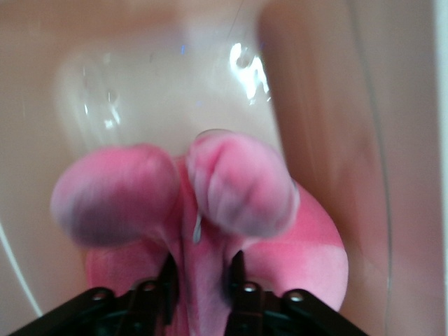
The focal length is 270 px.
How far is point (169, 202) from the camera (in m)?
0.16
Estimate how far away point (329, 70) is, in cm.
21.7
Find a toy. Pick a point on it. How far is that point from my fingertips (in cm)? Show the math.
Where the fingertips would meet: at (207, 267), depth ≈ 16.4 cm
Toy: at (230, 190), depth ≈ 16.0 cm
Forward = object depth - fingertip depth = 16.0 - 16.4 = -0.4 cm
Right of the fingertips ≈ 1.4 cm
Down from the fingertips ≈ -4.7 cm
Straight-line distance = √(forward² + right² + down²) = √((-0.4)² + 1.4² + (-4.7)²) = 4.9 cm
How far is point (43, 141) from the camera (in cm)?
22.4
